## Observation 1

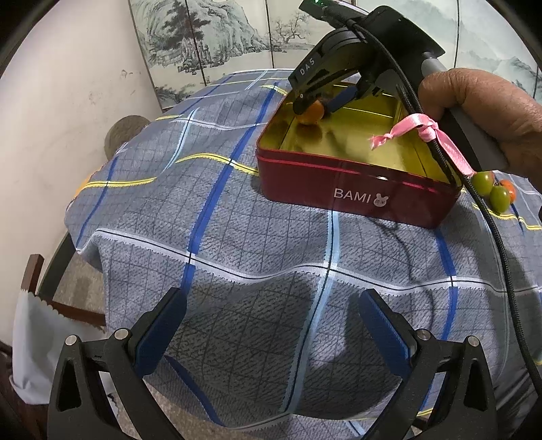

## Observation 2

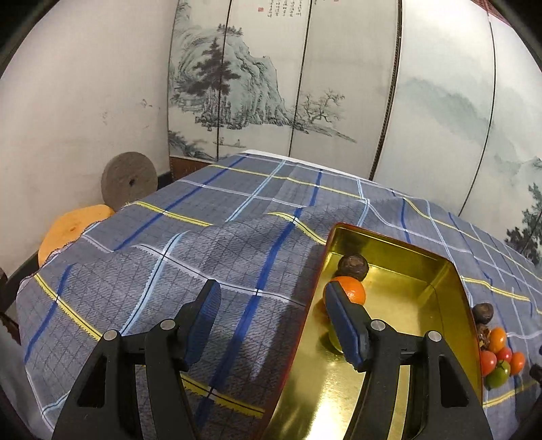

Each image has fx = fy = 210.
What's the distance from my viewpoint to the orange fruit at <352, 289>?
0.169 m.

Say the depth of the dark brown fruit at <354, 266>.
0.209 m.

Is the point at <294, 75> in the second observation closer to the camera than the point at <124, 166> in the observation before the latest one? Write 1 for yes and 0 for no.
0

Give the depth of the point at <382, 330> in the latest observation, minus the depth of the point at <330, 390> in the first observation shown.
-0.023 m.

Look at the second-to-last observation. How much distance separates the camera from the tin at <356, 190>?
0.144 m.

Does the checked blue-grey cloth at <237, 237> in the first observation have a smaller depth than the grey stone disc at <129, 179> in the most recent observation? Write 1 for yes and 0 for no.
1

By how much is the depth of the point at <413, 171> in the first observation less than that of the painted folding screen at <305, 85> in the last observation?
0.671 m.

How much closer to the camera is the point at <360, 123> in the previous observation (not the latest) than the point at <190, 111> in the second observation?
0.929 m.

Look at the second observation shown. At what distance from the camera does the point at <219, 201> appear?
0.334 m.

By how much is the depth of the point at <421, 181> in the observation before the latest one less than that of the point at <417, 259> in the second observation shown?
0.093 m.

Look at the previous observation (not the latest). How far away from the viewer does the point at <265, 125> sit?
0.255 m.

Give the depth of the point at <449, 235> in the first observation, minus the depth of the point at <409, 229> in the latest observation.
-0.201 m.

